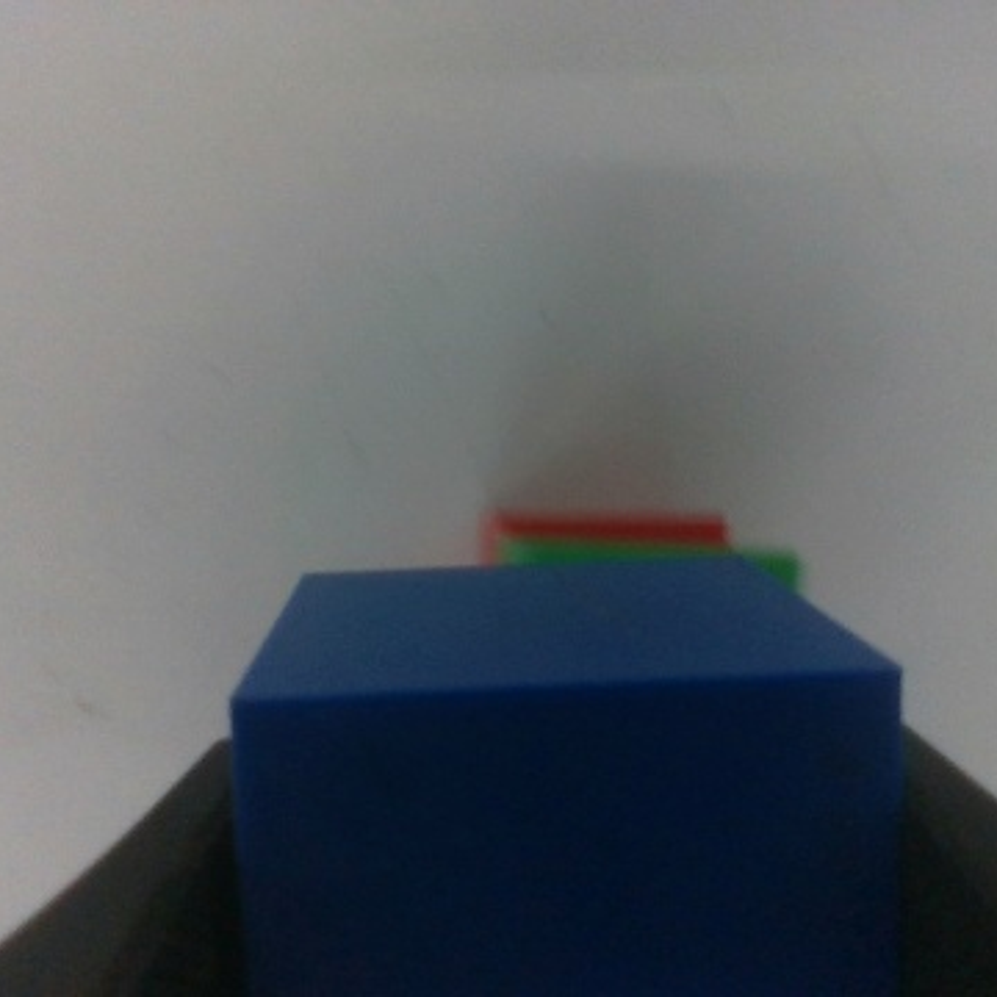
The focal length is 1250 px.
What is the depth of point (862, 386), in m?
0.305
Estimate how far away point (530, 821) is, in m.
0.099
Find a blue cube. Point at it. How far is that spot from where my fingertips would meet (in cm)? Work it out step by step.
Where the fingertips would meet: pixel (573, 806), depth ≈ 11.9 cm
Blue cube: pixel (566, 751), depth ≈ 9.9 cm
Ahead = object depth − fingertip depth = 9.9 − 11.9 = -2.0 cm
Right of the fingertips ≈ -0.1 cm
Down from the fingertips ≈ -0.9 cm
Total distance = √(ahead² + right² + down²) = √((-2.0)² + (-0.1)² + (-0.9)²) = 2.2 cm
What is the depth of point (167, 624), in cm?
29.0
